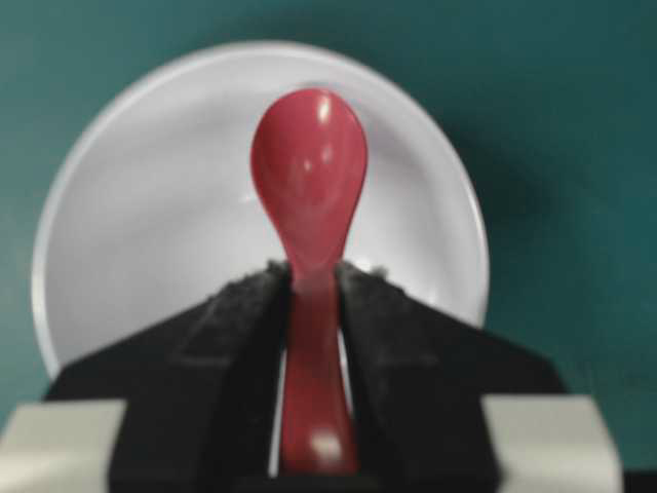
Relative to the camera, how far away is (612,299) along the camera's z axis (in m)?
0.266

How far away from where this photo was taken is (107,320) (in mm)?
249

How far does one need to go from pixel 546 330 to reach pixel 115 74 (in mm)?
224

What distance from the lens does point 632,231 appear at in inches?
10.60

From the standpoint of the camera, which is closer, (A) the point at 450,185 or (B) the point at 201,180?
(A) the point at 450,185

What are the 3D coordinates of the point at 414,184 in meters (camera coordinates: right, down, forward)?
(0.033, -0.026, 0.242)

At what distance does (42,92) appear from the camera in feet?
1.040

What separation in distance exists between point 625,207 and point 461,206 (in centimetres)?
9.6

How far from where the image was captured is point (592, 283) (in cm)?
26.8

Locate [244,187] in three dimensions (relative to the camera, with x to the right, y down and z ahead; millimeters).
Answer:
(-33, -29, 279)

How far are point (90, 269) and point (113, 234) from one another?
0.055 ft

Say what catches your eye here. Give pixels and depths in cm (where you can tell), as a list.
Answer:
- bowl [123,225]: 26.0 cm
- spoon [308,164]

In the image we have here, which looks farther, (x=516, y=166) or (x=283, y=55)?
(x=516, y=166)

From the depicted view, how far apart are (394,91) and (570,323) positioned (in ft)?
0.394

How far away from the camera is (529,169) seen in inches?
10.98

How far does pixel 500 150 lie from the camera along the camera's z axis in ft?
0.925

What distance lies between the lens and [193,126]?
0.258m
